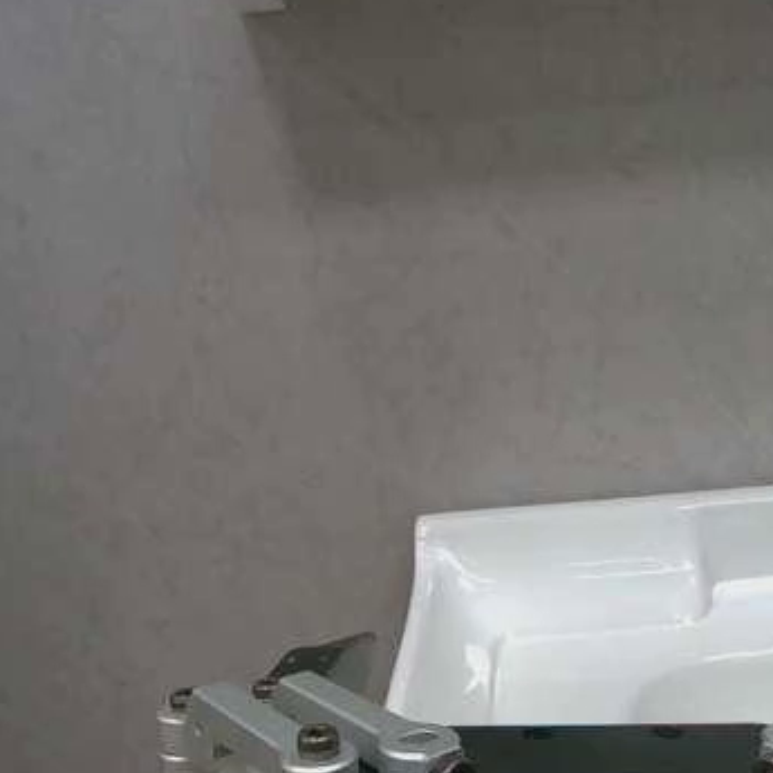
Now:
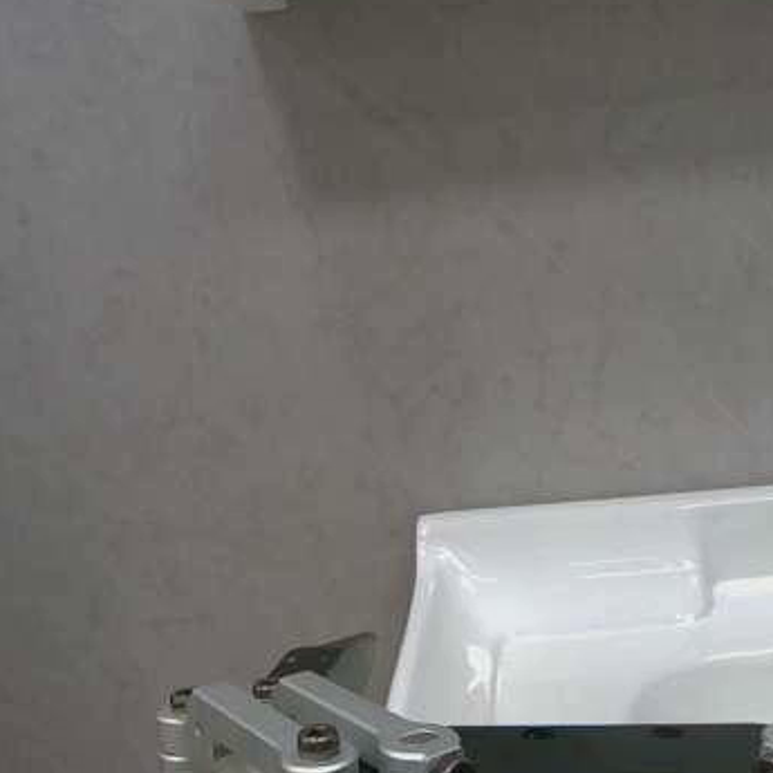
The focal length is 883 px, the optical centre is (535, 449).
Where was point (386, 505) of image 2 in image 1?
[385, 505]
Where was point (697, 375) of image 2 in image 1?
[696, 375]
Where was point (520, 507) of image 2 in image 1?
[519, 507]
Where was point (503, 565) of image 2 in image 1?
[501, 566]
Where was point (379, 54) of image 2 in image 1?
[378, 55]
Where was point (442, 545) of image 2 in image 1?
[441, 546]
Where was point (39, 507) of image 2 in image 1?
[37, 507]
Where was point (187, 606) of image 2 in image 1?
[185, 606]
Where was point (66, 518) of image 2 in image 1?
[64, 519]
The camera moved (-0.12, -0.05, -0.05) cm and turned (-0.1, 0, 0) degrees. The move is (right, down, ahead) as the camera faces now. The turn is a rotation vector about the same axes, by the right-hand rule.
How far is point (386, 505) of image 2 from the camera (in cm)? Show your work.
Match in image 1: (385, 505)
Lens distortion: small
Corrected for the turn = (385, 505) rotated by (0.1, 0, 0) degrees = (385, 503)
Parallax in y = 503 − 505 = -2 px, too small to triangulate
Depth ≈ 68.8 cm
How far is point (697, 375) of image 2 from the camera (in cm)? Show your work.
Match in image 1: (696, 375)
Lens distortion: small
Corrected for the turn = (696, 375) rotated by (0.1, 0, 0) degrees = (696, 373)
Parallax in y = 373 − 375 = -2 px, too small to triangulate
Depth ≈ 66.4 cm
